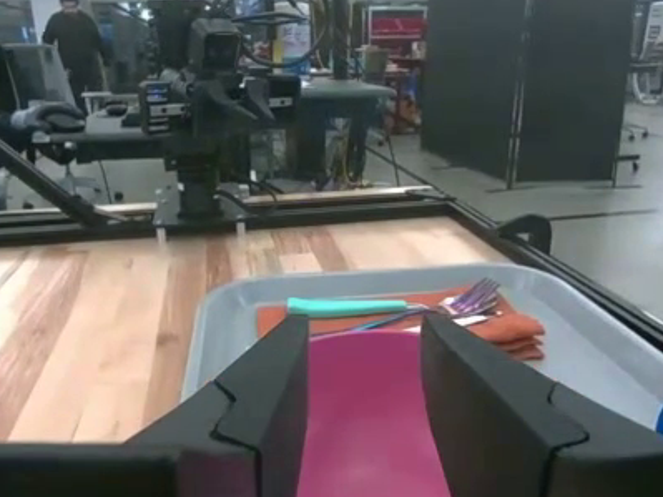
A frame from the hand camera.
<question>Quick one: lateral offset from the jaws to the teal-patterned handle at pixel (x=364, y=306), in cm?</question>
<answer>Around 3.8 cm to the right.</answer>
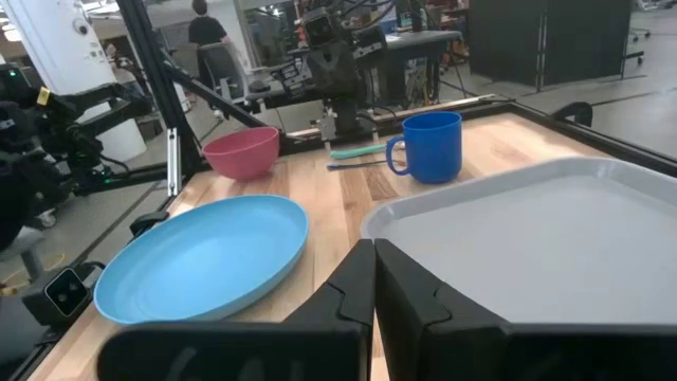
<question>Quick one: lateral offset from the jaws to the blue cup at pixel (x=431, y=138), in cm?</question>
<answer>Around 11.6 cm to the right.</answer>
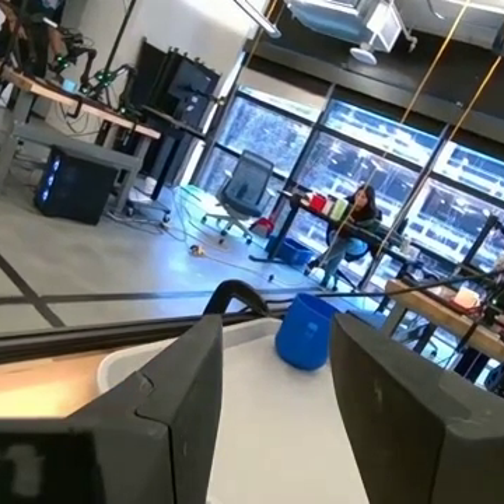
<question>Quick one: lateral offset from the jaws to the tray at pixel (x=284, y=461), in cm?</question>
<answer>Around 3.3 cm to the right.</answer>
